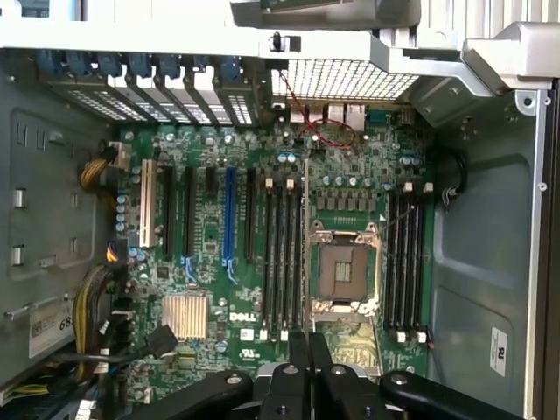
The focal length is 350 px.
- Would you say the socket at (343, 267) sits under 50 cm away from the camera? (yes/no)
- yes
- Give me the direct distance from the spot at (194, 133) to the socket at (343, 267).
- Just about 20.3 cm.
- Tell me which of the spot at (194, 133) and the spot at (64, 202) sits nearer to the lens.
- I'd say the spot at (64, 202).
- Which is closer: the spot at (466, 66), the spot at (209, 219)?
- The spot at (466, 66) sits closer.
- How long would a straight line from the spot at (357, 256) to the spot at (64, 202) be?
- Approximately 26.8 cm.
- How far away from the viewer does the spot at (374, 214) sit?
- It's about 35.0 cm away.
